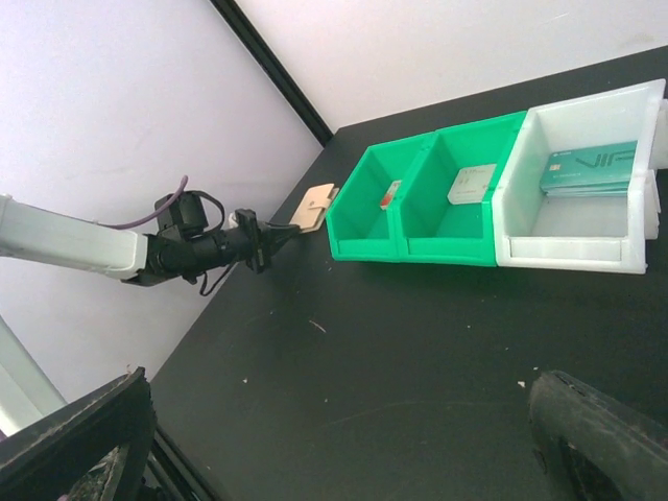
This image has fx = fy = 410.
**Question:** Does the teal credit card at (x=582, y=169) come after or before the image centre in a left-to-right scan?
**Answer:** after

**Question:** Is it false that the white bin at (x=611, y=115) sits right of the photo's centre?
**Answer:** no

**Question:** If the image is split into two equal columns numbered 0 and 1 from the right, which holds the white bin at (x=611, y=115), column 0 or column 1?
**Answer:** column 0

